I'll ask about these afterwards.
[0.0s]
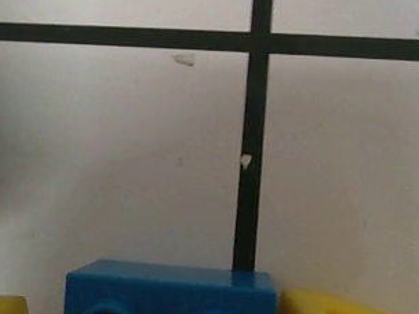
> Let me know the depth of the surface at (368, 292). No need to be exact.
The surface at (368, 292) sits about 98 mm away.
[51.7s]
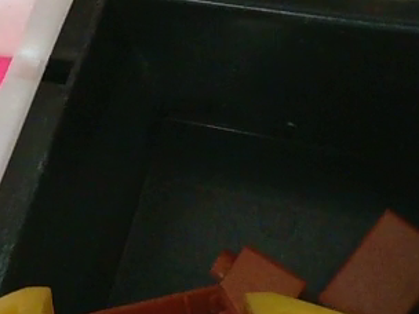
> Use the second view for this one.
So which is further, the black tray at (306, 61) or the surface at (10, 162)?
That's the black tray at (306, 61).
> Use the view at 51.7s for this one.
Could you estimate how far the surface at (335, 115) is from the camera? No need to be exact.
Approximately 169 mm.
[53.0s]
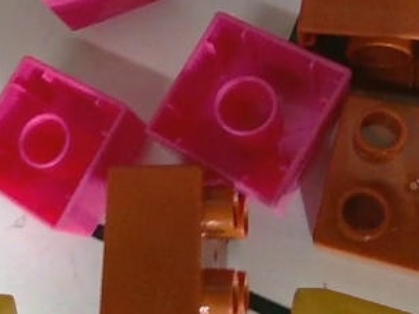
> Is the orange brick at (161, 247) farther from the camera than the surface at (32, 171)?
No.
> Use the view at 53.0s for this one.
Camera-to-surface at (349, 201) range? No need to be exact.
109 mm, roughly.
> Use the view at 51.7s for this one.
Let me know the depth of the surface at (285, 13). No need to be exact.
Somewhere near 131 mm.
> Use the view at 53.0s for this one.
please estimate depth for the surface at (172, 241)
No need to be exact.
Estimated at 103 mm.
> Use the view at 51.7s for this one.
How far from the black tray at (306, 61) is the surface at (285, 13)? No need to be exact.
It's about 19 mm.
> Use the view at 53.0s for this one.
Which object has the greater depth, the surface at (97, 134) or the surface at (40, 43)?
The surface at (40, 43) is deeper.
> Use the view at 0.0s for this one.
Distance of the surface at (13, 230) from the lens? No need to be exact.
About 102 mm.
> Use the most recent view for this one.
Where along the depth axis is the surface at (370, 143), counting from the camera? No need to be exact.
Somewhere near 114 mm.
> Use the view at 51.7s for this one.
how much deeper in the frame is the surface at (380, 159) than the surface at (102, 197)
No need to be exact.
by 29 mm
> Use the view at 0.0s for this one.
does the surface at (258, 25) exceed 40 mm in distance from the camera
Yes.
